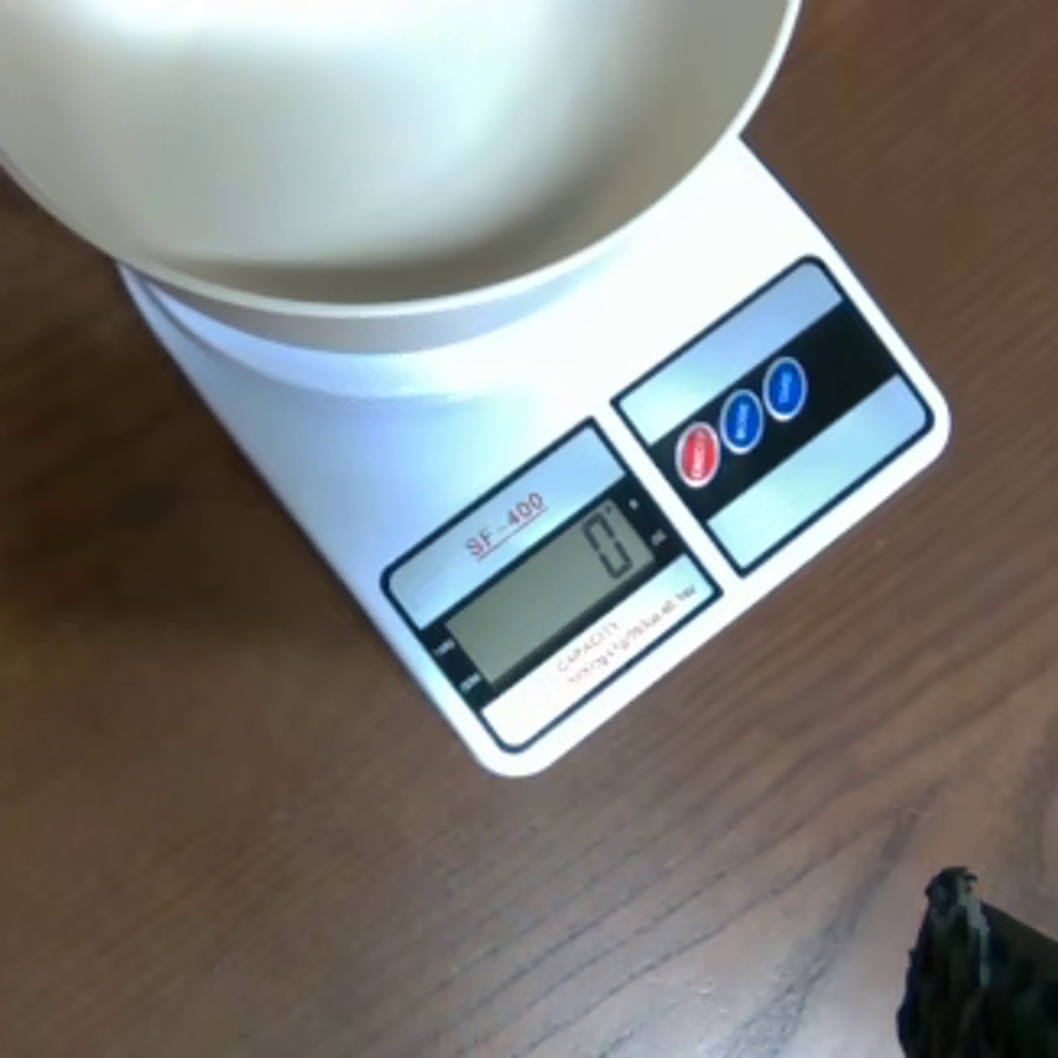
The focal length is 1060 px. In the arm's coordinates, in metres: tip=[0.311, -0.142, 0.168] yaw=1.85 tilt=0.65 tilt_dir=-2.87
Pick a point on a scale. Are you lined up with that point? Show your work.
Scale: at (563, 481)
Spot straight below the gripper: (420, 851)
Error right in the image: about 0.034 m
Error up in the image: about 0.090 m
Image right, in the arm's axes = (cos(yaw), sin(yaw)) = (cos(1.85), sin(1.85)) = (-0.276, 0.961)
Image up, in the arm's axes = (-sin(yaw), cos(yaw)) = (-0.961, -0.276)
Move = error right * image right + error up * image up = 0.034 * (-0.276, 0.961) + 0.090 * (-0.961, -0.276) = (-0.096, 0.008) m
Goal = tip + move = (0.311, -0.142) + (-0.096, 0.008) = (0.215, -0.134) m
Distance to move = sqrt((-0.096)^2 + 0.008^2) = 0.096 m
Lined up (within 0.02 m)? 0.096 >= 0.02, so no
